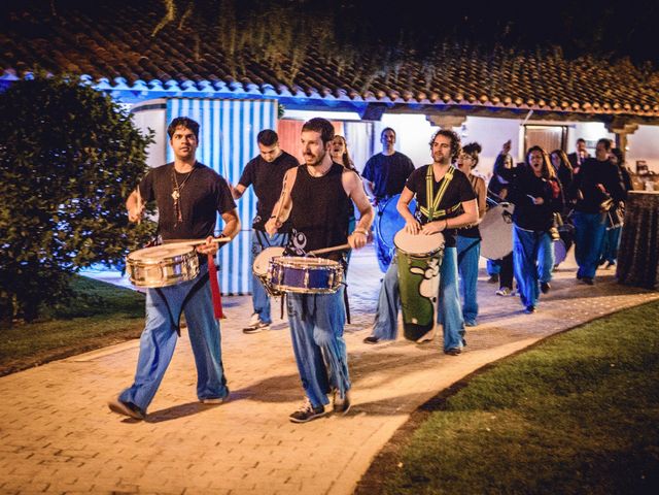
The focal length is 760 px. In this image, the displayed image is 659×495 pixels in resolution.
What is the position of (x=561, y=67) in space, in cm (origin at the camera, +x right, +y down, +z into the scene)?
(530, -410, 1739)

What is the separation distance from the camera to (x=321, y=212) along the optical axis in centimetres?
537

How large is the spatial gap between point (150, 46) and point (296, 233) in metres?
7.91

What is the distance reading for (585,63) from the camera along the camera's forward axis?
1817 centimetres

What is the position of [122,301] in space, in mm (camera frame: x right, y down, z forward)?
(-2792, 727, 10250)

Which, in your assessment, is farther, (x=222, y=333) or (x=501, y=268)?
(x=501, y=268)

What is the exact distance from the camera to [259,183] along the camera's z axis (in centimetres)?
817

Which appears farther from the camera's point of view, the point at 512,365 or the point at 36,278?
the point at 36,278

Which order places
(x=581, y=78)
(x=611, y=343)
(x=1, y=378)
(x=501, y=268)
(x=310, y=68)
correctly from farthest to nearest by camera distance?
1. (x=581, y=78)
2. (x=310, y=68)
3. (x=501, y=268)
4. (x=611, y=343)
5. (x=1, y=378)

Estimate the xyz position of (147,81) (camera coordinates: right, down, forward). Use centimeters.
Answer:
(-260, -236, 1088)

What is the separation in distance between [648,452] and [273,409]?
257 centimetres

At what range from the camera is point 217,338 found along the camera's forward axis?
18.4 ft

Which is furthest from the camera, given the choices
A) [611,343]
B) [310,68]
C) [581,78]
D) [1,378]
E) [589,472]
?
[581,78]

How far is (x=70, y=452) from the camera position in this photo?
4734mm

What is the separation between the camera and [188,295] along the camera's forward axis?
17.8 feet

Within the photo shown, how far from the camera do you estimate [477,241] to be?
324 inches

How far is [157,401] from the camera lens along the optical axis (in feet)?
19.0

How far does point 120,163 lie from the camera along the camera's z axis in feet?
27.6

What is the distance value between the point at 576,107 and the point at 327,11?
9.09 meters

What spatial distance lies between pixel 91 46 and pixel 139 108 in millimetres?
1185

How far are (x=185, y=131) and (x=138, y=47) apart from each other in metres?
7.45

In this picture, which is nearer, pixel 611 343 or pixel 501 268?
pixel 611 343

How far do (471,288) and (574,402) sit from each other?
279 cm
